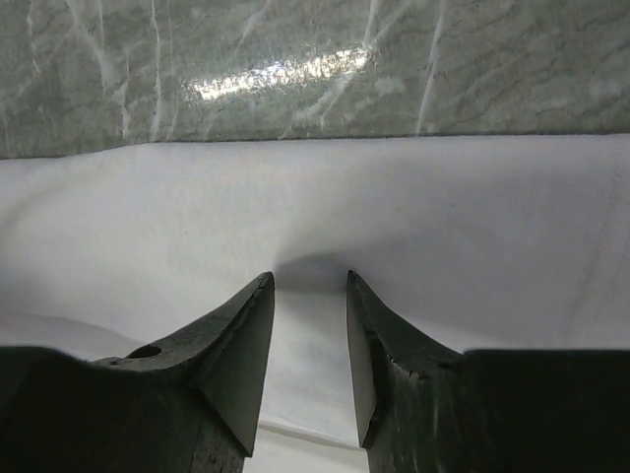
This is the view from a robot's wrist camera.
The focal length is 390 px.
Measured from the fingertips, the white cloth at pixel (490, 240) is 2.6 inches away.
